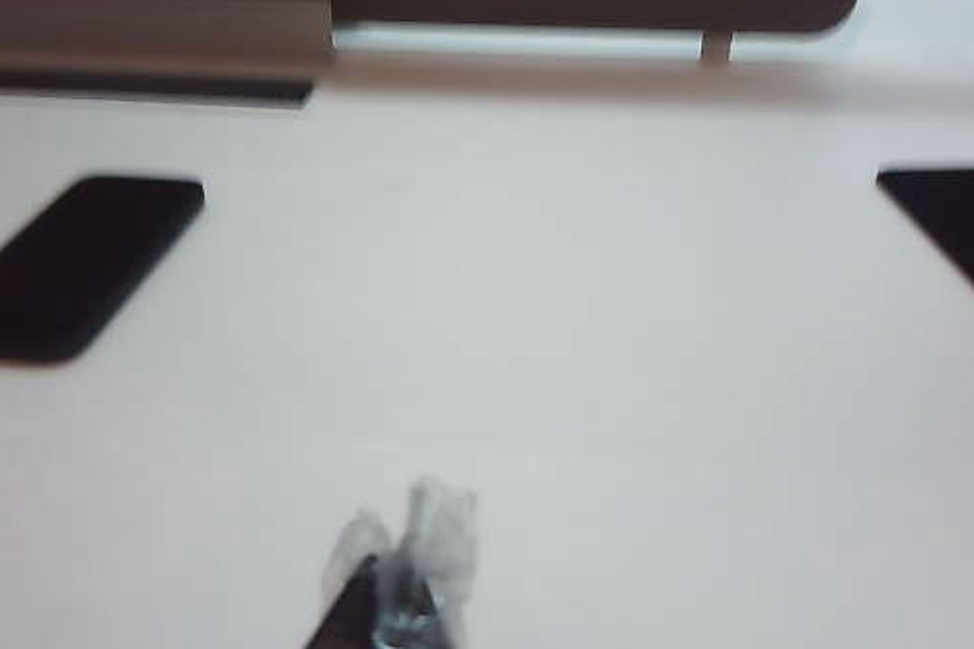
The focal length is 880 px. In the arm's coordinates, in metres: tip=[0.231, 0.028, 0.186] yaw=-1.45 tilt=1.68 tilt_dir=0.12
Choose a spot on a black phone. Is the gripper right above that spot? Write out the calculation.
Black phone: pixel (61, 266)
Where the gripper would land: below the picture
Offset right in the picture ≈ -0.209 m
Offset up in the picture ≈ 0.327 m
Picture right, in the arm's axes = (cos(yaw), sin(yaw)) = (cos(-1.45), sin(-1.45)) = (0.121, -0.993)
Picture up, in the arm's axes = (-sin(yaw), cos(yaw)) = (0.993, 0.121)
Move = offset right × picture right + offset up × picture up = -0.209 × (0.121, -0.993) + 0.327 × (0.993, 0.121) = (0.299, 0.247) m
New position = tip + move = (0.231, 0.028) + (0.299, 0.247) = (0.530, 0.275) m
Distance to move = √(0.299² + 0.247²) = 0.388 m
Lined up (within 0.02 m)? 0.388 ≥ 0.02, so no
